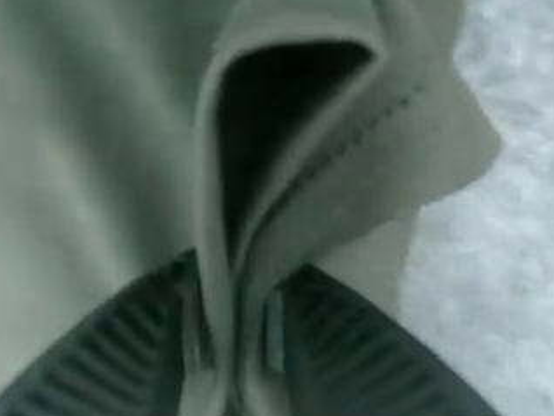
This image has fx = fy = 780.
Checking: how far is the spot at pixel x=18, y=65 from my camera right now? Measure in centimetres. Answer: about 14.9 centimetres
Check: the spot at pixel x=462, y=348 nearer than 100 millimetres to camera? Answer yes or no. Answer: no
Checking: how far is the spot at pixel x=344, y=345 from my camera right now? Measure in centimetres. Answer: about 10.8 centimetres
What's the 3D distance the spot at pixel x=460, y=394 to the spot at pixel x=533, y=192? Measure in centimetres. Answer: about 7.5 centimetres
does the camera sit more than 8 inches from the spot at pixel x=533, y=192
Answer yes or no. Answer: no
